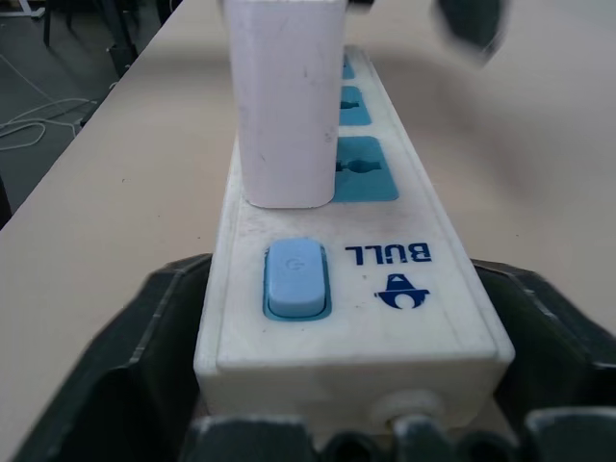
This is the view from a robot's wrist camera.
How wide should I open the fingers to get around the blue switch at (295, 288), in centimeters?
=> 1.2
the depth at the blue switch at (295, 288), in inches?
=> 2.8
